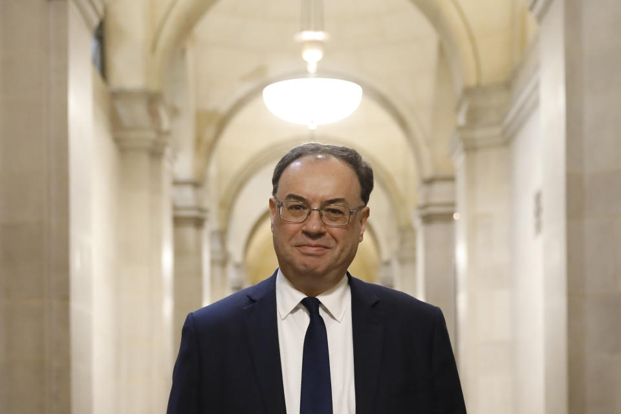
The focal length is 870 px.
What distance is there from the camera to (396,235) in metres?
21.8

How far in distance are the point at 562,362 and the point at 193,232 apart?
10.4m

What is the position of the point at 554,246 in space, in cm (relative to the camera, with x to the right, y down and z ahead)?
(151, 25, 542)

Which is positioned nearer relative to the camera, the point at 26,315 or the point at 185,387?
the point at 185,387

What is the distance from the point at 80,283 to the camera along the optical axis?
5875 millimetres

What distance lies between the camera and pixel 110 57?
1011 centimetres

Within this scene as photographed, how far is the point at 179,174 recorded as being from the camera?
48.8ft

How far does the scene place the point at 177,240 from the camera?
49.5ft

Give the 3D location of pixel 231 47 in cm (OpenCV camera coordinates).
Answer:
(-142, -285, 1562)

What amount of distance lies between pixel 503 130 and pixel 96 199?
4.66m

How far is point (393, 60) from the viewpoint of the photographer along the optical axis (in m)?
16.0

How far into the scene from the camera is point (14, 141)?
554 centimetres

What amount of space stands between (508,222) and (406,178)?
10.6 meters

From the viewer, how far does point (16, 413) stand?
5.36m

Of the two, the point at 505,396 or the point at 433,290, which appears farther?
the point at 433,290

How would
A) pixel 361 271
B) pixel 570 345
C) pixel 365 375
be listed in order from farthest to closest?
pixel 361 271, pixel 570 345, pixel 365 375

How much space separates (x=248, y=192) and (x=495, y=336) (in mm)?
16334

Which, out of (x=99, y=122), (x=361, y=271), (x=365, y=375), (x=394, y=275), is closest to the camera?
(x=365, y=375)

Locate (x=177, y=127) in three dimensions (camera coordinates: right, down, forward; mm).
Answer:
(-2227, -1328, 14633)

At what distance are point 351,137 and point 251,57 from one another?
546 centimetres

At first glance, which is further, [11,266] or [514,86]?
[514,86]

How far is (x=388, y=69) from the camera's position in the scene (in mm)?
16109

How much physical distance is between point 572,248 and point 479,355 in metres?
5.15
